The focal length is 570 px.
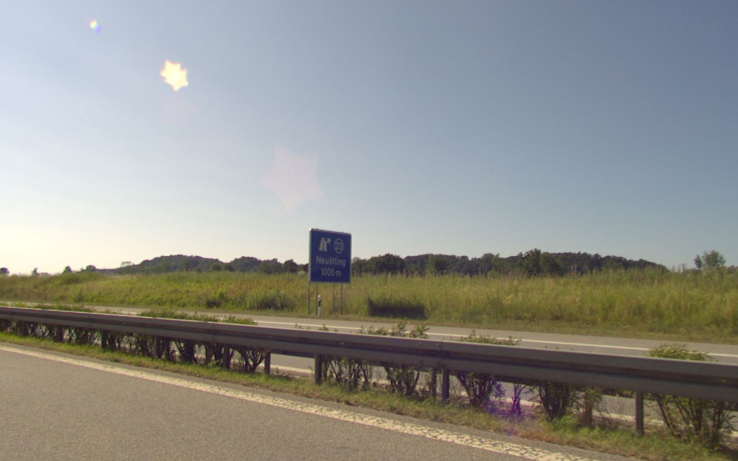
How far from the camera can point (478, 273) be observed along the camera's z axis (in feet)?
98.7

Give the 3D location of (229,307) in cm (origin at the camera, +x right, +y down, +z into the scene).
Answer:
(-831, 445, 3317)

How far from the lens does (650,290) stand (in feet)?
72.2

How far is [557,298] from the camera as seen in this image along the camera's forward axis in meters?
25.0

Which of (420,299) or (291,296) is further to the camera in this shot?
(291,296)

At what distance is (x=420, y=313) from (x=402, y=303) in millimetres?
1366

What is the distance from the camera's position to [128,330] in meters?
9.96

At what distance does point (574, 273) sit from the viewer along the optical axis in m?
27.3

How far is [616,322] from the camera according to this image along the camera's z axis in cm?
2118

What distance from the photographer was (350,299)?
29527 mm

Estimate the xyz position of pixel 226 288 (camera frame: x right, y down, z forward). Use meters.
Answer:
(-9.93, 3.93, 38.87)

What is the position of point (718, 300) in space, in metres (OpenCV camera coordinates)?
(12.26, 2.42, 20.78)

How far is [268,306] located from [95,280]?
100ft

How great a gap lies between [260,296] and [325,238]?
7.12m

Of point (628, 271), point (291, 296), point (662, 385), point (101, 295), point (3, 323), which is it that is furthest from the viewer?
point (101, 295)

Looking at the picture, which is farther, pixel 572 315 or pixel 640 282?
pixel 640 282

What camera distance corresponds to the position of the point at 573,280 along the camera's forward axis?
88.5 feet

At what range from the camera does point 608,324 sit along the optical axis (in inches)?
838

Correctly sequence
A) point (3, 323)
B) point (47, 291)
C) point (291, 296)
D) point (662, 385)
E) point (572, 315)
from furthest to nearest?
point (47, 291)
point (291, 296)
point (572, 315)
point (3, 323)
point (662, 385)

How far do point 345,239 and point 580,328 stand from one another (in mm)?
12017

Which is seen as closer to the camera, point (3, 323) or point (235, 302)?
point (3, 323)

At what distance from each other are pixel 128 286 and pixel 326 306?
24289 millimetres

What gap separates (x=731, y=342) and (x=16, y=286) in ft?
203
